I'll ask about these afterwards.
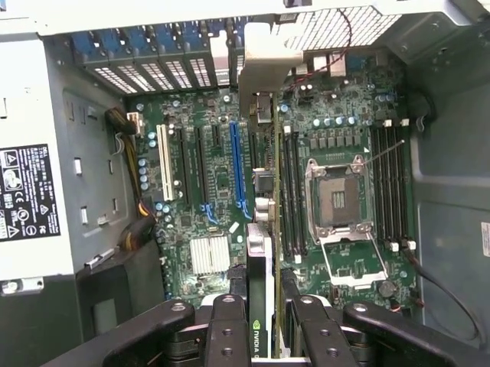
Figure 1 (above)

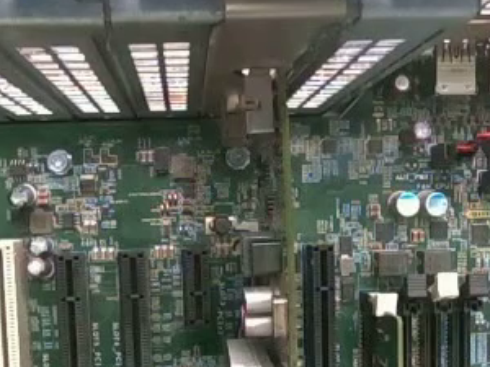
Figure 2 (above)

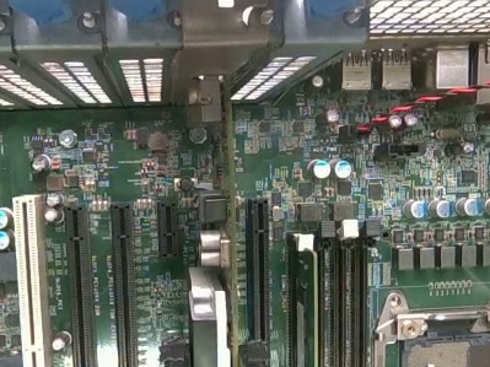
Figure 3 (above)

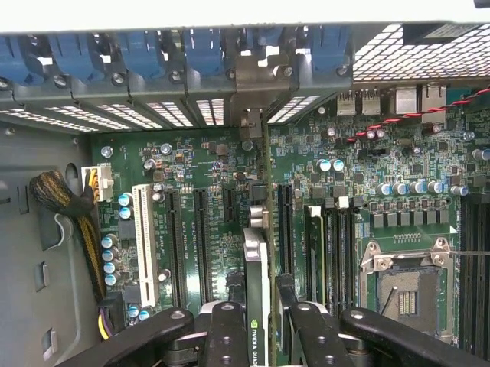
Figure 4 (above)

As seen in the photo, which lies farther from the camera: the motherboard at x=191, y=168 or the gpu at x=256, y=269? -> motherboard
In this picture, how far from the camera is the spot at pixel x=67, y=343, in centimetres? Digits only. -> 18
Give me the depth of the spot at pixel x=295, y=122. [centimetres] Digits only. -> 22
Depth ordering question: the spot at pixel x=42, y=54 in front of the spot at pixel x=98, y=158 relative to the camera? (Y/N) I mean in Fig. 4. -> Y.
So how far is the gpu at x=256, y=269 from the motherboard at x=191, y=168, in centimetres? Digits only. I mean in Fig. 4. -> 10
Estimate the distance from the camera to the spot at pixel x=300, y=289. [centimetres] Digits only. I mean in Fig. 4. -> 23
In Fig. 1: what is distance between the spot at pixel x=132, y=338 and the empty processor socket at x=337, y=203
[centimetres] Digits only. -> 31
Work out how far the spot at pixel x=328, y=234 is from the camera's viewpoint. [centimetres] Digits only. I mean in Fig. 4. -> 23
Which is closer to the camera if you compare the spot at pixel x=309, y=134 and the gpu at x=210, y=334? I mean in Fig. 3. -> gpu at x=210, y=334
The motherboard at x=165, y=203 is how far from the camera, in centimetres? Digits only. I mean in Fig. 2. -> 21
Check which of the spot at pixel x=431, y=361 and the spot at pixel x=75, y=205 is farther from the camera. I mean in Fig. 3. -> spot at pixel x=431, y=361
